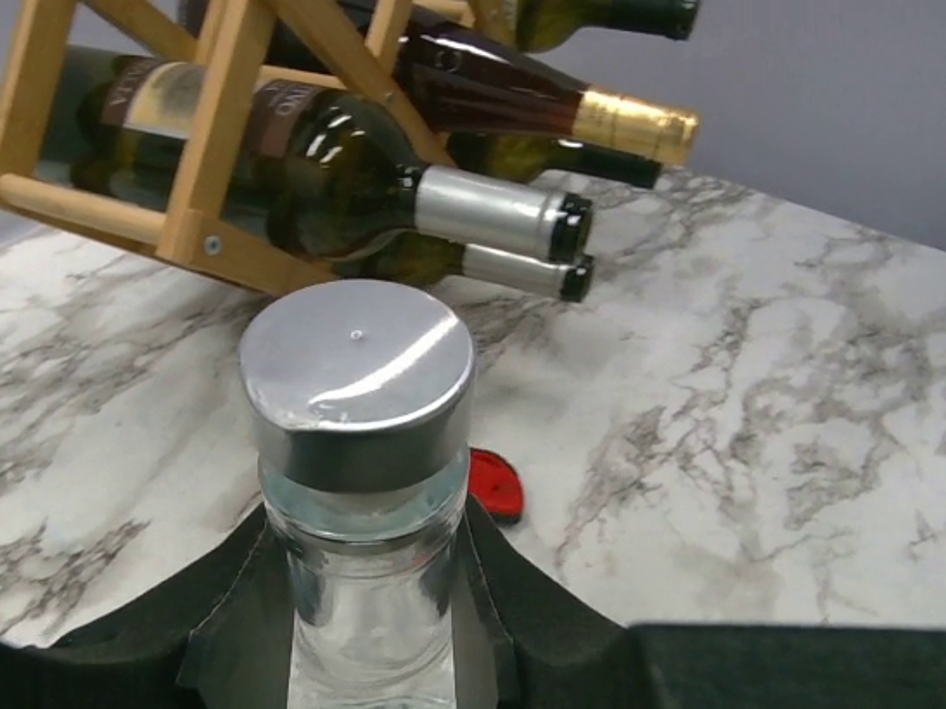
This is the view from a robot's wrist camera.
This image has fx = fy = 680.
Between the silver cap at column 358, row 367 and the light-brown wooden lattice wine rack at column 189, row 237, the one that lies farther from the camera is the light-brown wooden lattice wine rack.
